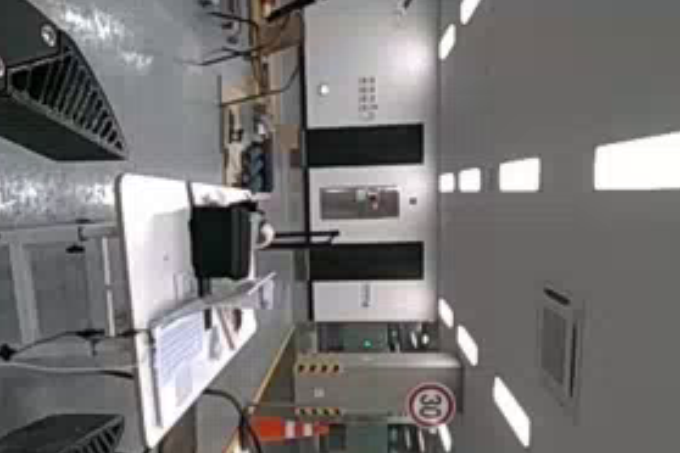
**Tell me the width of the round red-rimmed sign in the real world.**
about 44 cm

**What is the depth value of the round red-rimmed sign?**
about 495 cm

